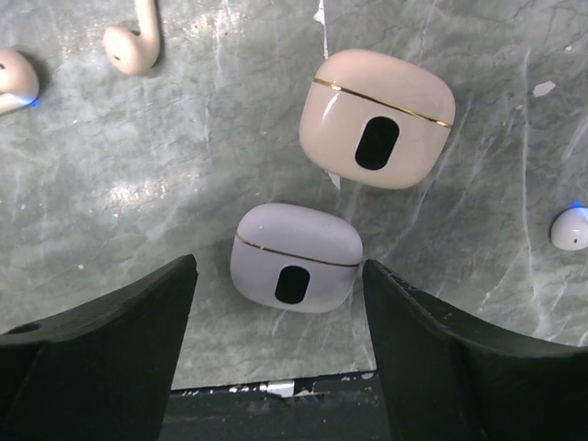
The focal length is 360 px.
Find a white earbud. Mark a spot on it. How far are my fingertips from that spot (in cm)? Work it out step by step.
Where the fingertips would meet: at (278, 265), depth ≈ 14.9 cm
White earbud: at (570, 228), depth ≈ 15.7 cm
Ahead = object depth - fingertip depth = 15.7 - 14.9 = 0.8 cm
Right of the fingertips ≈ 12.8 cm
Down from the fingertips ≈ -1.5 cm
Total distance = sqrt(ahead^2 + right^2 + down^2) = sqrt(0.8^2 + 12.8^2 + (-1.5)^2) = 12.9 cm
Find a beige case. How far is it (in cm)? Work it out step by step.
Pixel: (377, 119)
Edge pixels: (308, 97), (444, 142)
Span in the image = sqrt((444 - 308)^2 + (142 - 97)^2) = 143 px
Actual span ≈ 5.1 cm
Distance = focal length * actual span / span in the image = 360 * 5.1 / 143 = 12.8 cm
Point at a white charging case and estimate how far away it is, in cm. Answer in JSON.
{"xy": [294, 257], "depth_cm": 14.2}
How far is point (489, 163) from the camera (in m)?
0.152
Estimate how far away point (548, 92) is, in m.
0.142
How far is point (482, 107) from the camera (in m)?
0.144
